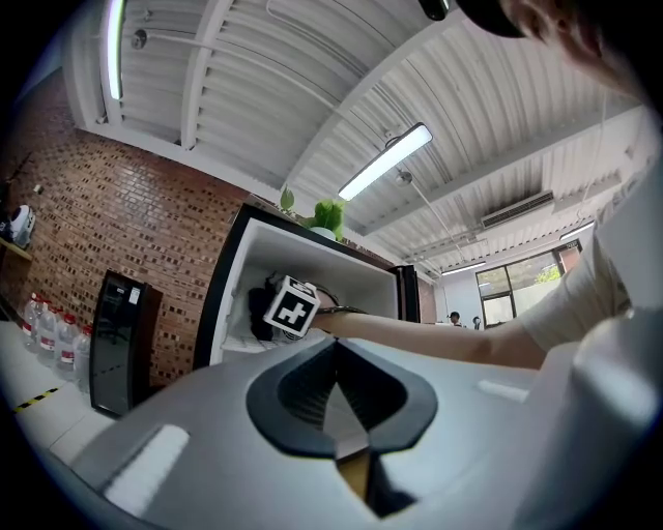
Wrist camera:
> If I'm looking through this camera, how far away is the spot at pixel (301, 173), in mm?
1921 millimeters.
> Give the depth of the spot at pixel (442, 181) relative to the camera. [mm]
1815 millimeters.
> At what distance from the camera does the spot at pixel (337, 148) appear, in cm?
158.5 centimeters.
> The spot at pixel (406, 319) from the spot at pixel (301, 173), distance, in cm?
214.8 centimeters.
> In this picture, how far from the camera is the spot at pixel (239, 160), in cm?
168.0 centimeters.
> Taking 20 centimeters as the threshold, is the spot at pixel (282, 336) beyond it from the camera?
Yes.
